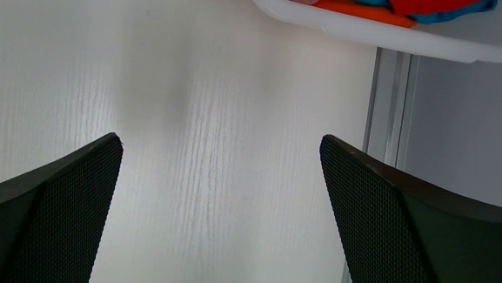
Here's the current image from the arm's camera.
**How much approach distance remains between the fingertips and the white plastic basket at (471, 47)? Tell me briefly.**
118 millimeters in the pointing direction.

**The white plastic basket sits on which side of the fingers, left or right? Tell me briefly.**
Should be right.

